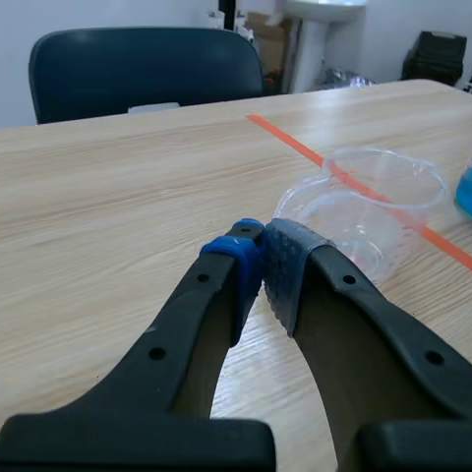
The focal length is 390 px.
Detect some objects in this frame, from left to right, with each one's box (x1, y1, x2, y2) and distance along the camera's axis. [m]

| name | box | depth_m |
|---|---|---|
| dark blue chair | [29, 28, 263, 124] | 0.621 |
| brown cardboard box | [246, 12, 292, 75] | 2.248 |
| clear plastic cup | [274, 148, 446, 282] | 0.261 |
| white pedestal | [290, 20, 329, 93] | 2.205 |
| black case | [401, 31, 466, 86] | 1.960 |

